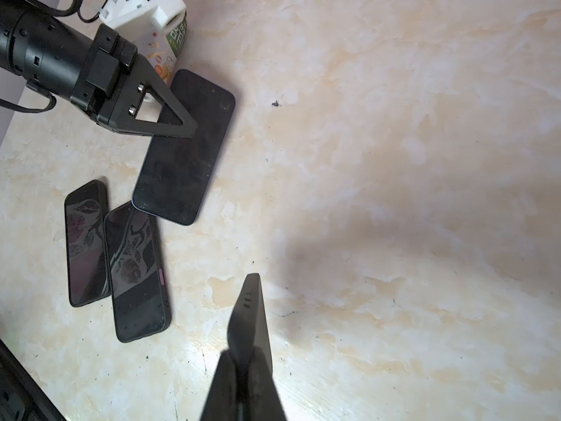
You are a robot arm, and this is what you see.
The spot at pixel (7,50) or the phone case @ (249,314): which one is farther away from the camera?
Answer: It's the spot at pixel (7,50).
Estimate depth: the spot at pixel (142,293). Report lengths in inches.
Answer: I'd estimate 11.4 inches.
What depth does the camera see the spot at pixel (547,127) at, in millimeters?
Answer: About 228 millimeters from the camera.
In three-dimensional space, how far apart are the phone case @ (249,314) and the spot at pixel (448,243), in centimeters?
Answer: Estimated: 18.9 centimeters.
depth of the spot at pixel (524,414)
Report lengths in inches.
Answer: Close to 7.9 inches.
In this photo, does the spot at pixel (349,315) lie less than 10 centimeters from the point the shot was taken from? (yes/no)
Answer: No
